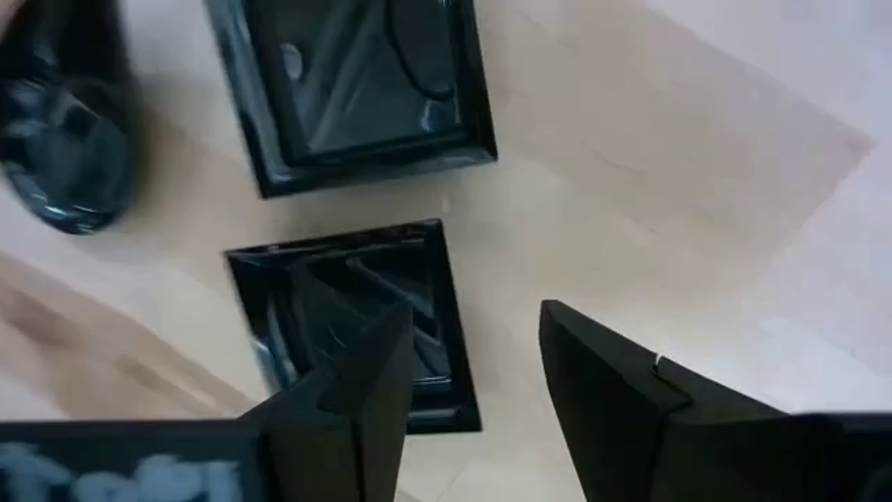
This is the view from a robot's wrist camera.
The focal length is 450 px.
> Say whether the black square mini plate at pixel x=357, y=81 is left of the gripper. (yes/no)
Yes
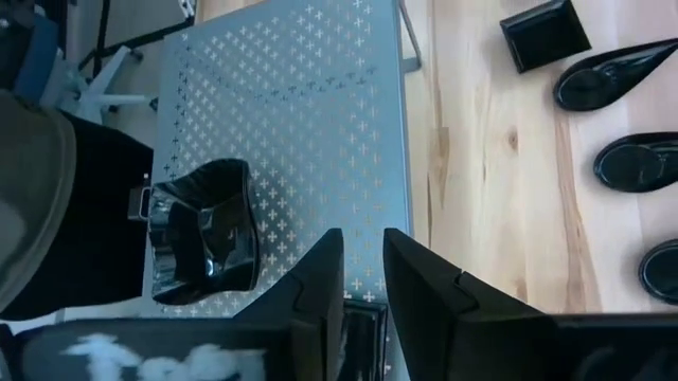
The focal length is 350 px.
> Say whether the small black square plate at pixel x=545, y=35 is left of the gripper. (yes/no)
No
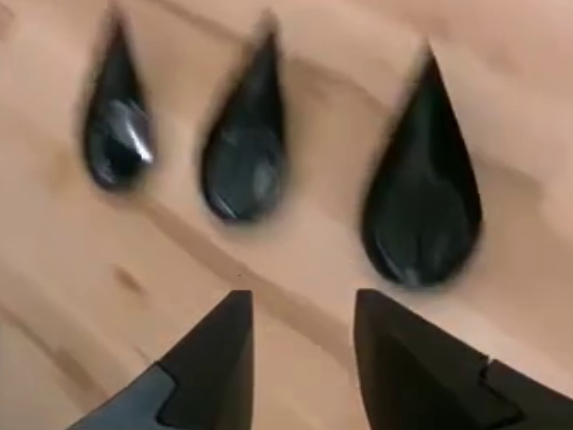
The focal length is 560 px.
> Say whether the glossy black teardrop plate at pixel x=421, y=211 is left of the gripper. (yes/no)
No
